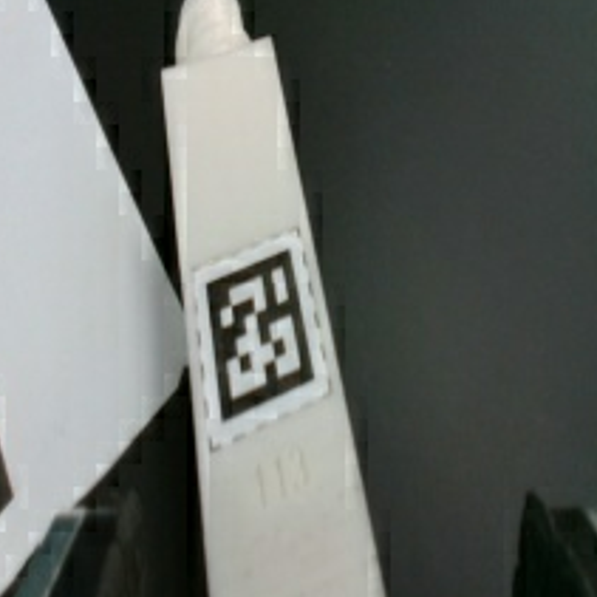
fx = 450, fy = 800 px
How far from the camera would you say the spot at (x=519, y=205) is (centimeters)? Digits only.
14
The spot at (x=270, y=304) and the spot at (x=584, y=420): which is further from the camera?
spot at (x=584, y=420)
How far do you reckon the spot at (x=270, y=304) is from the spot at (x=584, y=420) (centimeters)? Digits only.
9
